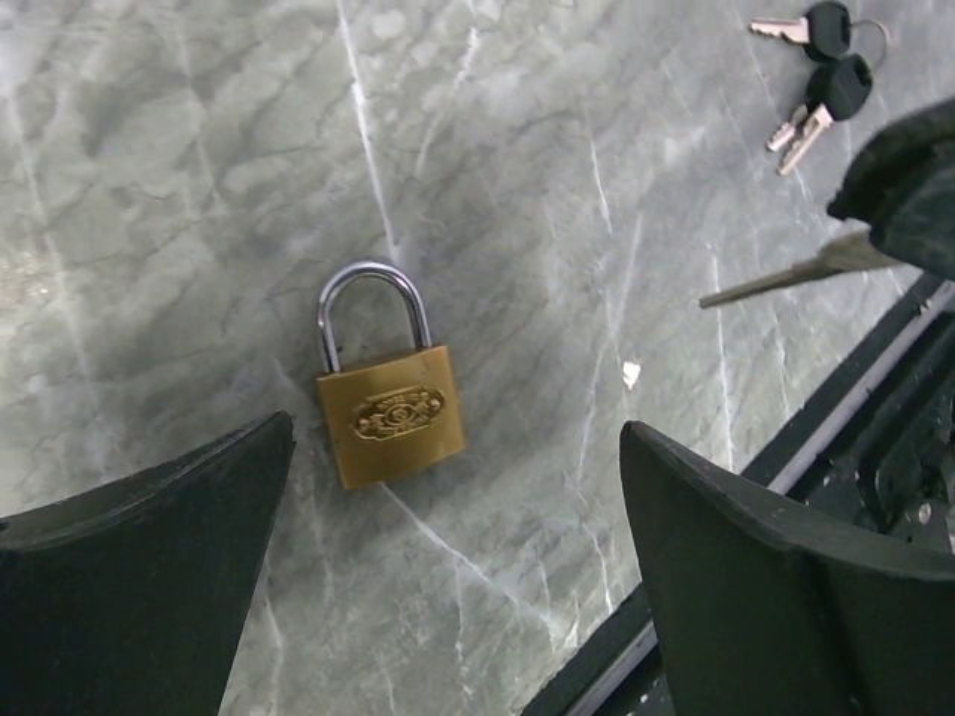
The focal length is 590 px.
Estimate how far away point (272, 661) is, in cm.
15.9
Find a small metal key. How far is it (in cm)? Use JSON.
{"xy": [824, 30], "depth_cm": 23.0}
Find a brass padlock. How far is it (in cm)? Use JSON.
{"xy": [393, 410], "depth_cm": 15.5}
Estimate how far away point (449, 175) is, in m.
0.168
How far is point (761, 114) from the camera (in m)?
0.225
